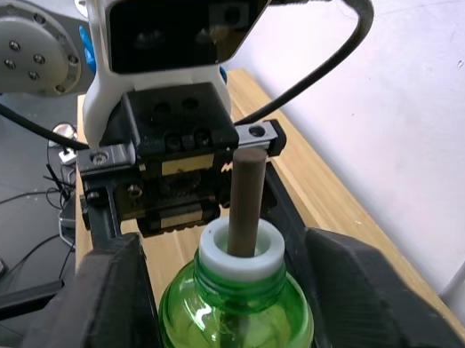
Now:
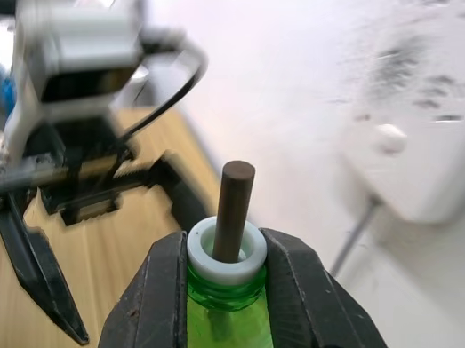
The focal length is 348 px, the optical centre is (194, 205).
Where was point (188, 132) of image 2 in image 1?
[265, 95]
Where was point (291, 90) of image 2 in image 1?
[409, 14]
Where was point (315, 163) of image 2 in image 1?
[451, 101]
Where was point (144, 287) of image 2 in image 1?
on the gripper
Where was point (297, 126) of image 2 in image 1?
[420, 59]
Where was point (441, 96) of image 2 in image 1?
out of view
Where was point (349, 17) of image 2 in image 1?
out of view
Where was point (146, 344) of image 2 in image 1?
on the gripper
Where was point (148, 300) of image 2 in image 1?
on the gripper
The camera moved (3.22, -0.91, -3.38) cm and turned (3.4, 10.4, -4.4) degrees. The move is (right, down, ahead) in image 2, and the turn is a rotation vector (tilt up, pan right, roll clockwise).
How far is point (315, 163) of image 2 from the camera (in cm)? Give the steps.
In image 1: (451, 101)
Lens distortion: too large to triangulate
Estimated depth ≈ 30.9 cm
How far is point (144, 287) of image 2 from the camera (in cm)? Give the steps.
In image 1: it moves with the camera, so can't triangulate
Estimated depth ≈ 7.2 cm
